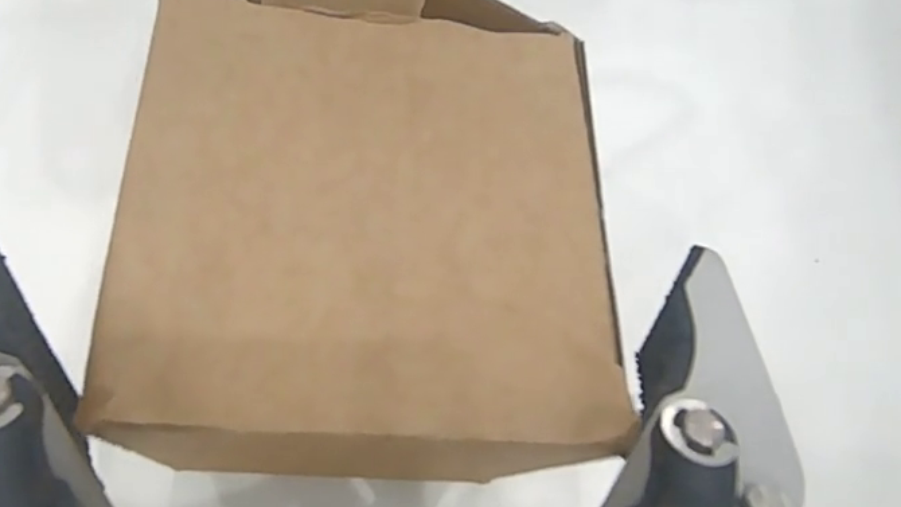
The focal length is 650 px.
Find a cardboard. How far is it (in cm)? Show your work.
Location: (357, 268)
Edges: (121, 186), (599, 212)
Span in pixels = sqrt((599 - 121)^2 + (212 - 186)^2) = 479 px
True span: about 7.9 cm
Depth = focal length * true span / span in pixels = 650 * 7.9 / 479 = 10.7 cm
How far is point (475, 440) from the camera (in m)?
0.090
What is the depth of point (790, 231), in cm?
20.8
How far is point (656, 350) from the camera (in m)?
0.103
